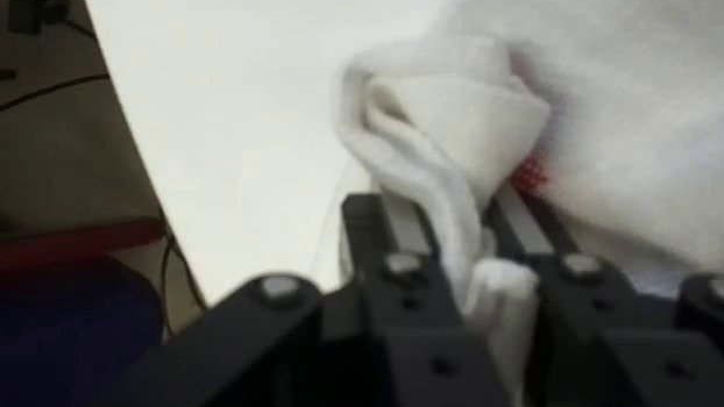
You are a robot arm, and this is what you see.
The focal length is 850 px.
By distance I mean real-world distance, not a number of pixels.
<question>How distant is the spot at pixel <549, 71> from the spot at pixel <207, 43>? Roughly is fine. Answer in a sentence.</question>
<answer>The Euclidean distance from the spot at pixel <207, 43> to the spot at pixel <549, 71> measures 0.10 meters.</answer>
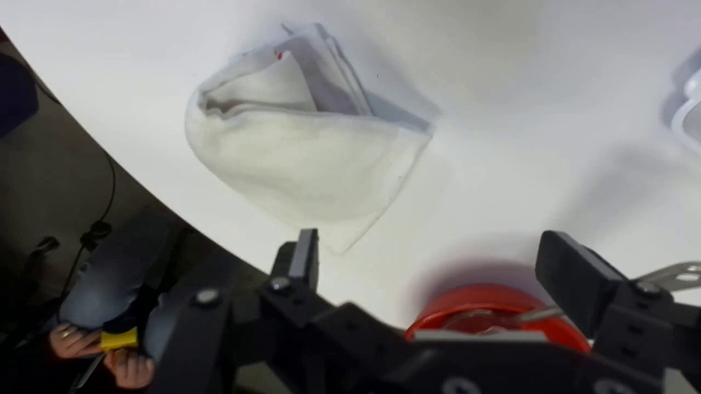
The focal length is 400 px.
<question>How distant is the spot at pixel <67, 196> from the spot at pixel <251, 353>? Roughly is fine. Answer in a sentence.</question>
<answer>The Euclidean distance from the spot at pixel <251, 353> to the spot at pixel <67, 196> measures 1.70 meters.</answer>
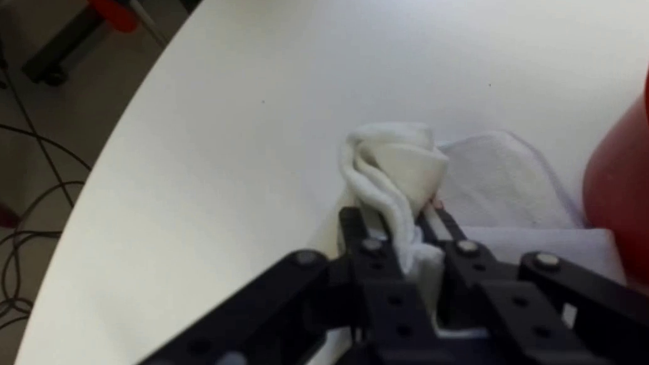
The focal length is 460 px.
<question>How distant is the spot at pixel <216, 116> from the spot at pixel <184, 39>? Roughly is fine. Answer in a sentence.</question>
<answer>The Euclidean distance from the spot at pixel <184, 39> to the spot at pixel <216, 116> measures 0.06 meters.</answer>
